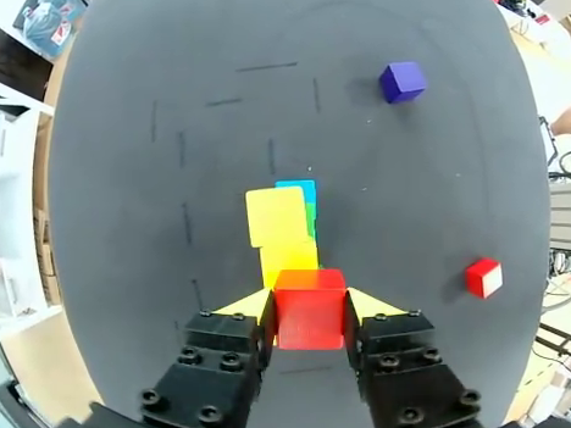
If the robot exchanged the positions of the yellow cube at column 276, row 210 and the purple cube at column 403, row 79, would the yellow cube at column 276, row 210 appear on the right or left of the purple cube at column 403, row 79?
right
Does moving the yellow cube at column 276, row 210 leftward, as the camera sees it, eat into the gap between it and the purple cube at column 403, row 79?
no
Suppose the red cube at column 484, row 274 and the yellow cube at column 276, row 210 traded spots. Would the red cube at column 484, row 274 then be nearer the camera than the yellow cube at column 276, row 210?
yes
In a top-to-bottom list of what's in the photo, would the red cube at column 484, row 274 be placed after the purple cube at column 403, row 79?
yes
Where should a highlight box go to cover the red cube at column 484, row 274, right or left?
right
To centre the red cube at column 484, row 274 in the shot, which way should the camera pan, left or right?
right
